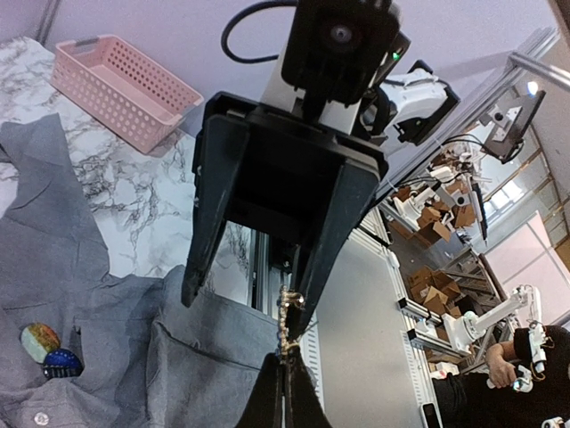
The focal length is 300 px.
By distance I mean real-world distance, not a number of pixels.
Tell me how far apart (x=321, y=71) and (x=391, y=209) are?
1.351m

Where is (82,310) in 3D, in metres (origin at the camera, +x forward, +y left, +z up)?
(0.274, 0.221, -0.112)

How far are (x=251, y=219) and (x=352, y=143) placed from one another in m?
0.072

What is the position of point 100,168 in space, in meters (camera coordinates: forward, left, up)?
(0.428, 0.295, 0.065)

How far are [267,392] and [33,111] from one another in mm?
571

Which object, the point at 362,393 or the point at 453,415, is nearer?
the point at 362,393

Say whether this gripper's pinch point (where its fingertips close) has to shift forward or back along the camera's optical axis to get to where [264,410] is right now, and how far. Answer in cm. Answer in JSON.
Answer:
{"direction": "back", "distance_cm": 3.1}

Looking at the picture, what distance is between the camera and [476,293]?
2815mm

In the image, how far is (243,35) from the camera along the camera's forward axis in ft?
1.912

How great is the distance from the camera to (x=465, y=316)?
34.64 inches

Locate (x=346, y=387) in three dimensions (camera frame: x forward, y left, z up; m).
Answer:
(0.490, -0.119, -0.329)

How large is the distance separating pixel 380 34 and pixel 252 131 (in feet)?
0.239

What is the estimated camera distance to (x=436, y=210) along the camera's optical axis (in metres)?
3.981

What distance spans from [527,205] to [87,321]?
5.038 meters

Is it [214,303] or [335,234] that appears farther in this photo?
[214,303]

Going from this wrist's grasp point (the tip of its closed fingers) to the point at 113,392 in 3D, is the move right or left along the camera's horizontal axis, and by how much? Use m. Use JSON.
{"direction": "left", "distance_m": 0.171}

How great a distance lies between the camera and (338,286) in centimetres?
69.0

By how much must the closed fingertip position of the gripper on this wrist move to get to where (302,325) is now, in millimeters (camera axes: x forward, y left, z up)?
(19, -7, 8)

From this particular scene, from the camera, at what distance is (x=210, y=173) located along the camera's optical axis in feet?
0.393

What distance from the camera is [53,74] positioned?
429mm

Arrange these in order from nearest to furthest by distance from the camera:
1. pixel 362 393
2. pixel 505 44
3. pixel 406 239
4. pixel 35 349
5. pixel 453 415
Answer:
1. pixel 35 349
2. pixel 362 393
3. pixel 505 44
4. pixel 453 415
5. pixel 406 239

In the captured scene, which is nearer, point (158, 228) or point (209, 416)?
point (209, 416)

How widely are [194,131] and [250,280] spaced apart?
38.5 centimetres

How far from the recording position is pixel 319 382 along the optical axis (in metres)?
0.460

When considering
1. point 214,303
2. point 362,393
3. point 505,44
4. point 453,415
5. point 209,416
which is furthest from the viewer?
point 453,415

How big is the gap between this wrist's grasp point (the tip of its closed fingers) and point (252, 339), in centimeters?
35.6

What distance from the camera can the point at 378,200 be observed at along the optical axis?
2.832ft
